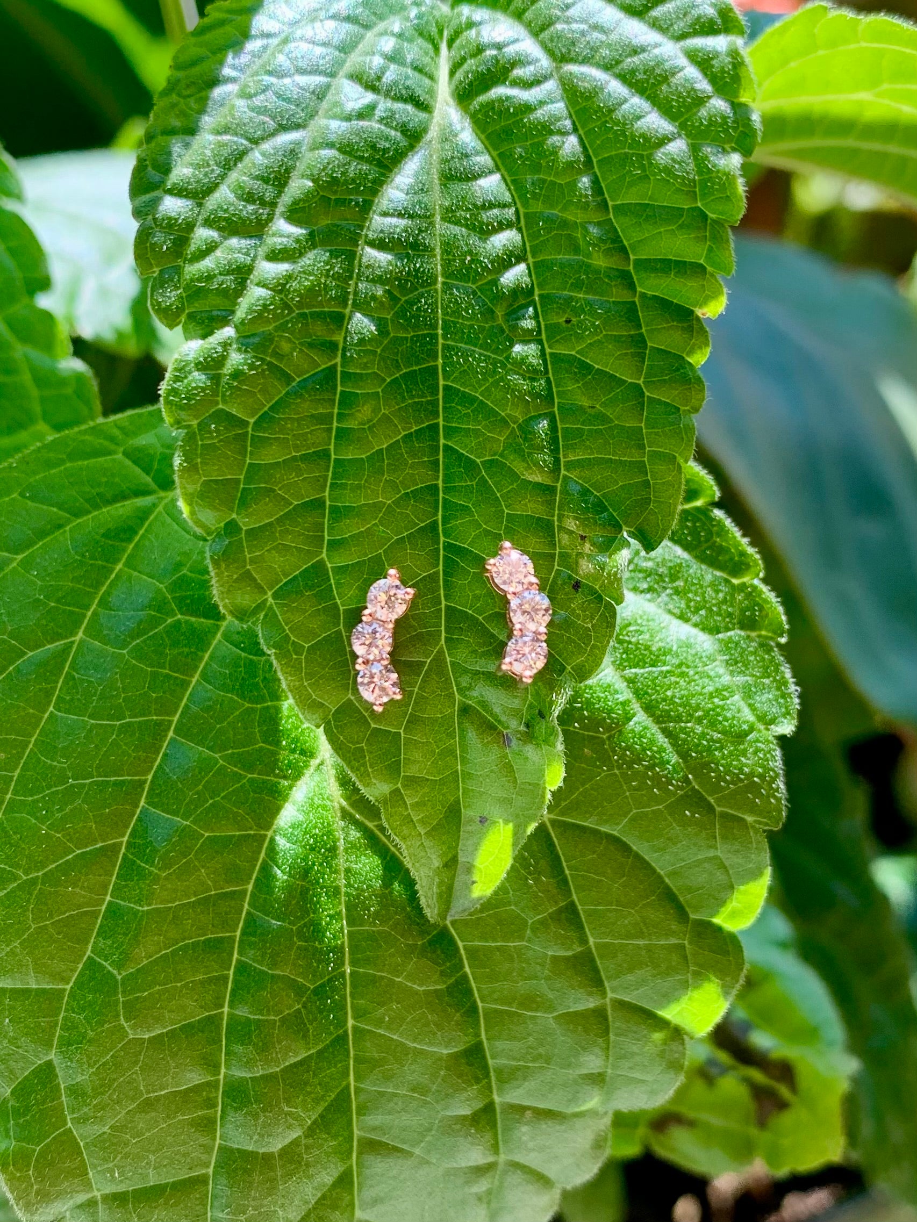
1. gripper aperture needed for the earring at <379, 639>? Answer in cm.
0.4 cm or so.
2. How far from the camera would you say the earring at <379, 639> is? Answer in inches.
5.3 in, roughly.
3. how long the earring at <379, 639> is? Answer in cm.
I make the earring at <379, 639> about 1.2 cm.
